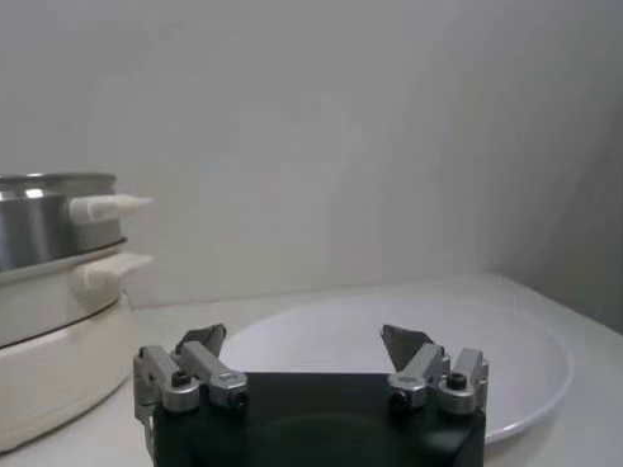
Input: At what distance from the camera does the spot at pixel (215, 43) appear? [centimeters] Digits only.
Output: 67.4
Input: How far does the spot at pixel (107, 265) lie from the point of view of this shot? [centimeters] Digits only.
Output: 37.2
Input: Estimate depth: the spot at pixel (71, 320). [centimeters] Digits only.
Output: 35.9
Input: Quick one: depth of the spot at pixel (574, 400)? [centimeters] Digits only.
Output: 33.8
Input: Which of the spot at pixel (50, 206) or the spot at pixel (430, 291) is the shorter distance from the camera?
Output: spot at pixel (50, 206)
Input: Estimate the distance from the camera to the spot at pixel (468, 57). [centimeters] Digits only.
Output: 69.3
